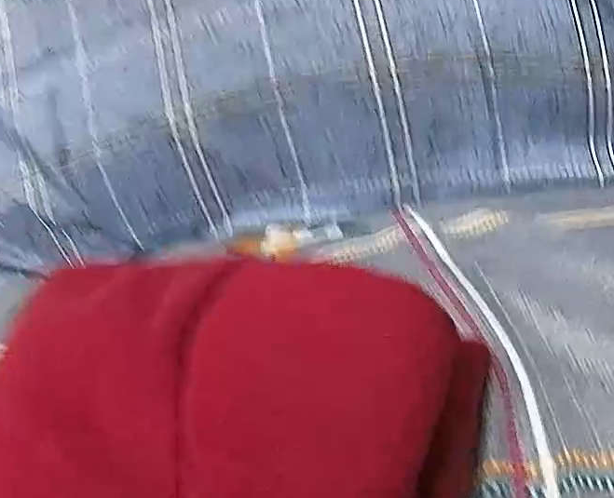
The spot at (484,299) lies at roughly 26.5 cm from the camera.
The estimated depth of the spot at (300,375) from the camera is 16.2 cm.
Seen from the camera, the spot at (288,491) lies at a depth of 13.8 cm.
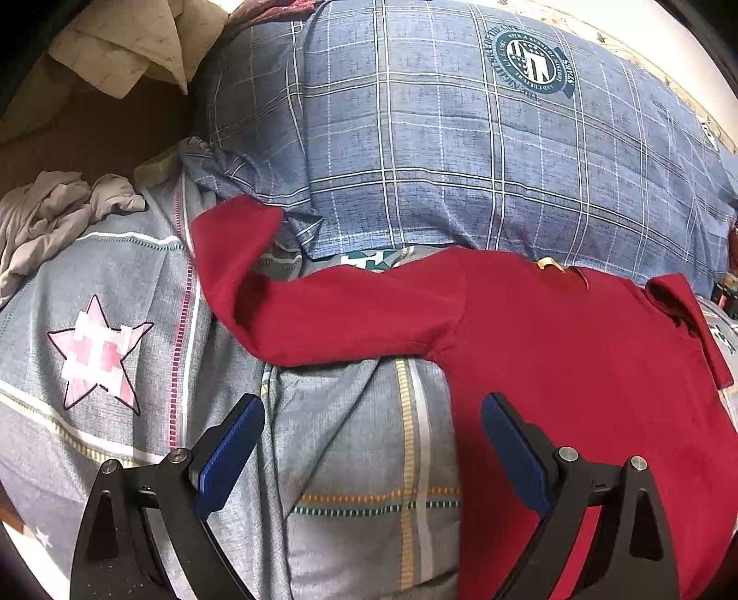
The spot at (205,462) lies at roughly 6.6 cm from the camera.
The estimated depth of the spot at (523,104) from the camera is 28.4 cm.
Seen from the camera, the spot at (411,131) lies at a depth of 32.2 cm.
